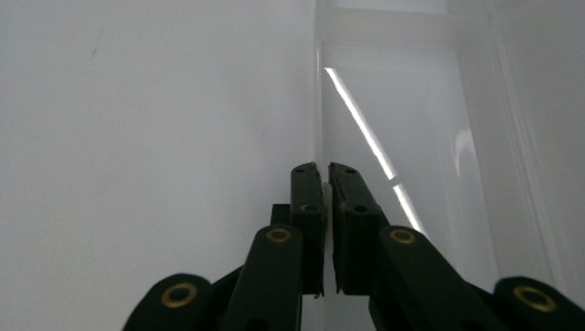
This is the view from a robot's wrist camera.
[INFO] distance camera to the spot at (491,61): 5.7 inches
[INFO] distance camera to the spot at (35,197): 4.4 inches
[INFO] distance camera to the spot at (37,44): 5.3 inches
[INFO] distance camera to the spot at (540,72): 5.6 inches
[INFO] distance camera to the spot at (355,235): 2.9 inches
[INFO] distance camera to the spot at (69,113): 4.9 inches
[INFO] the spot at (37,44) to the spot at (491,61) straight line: 8.3 inches
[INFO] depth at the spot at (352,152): 4.4 inches
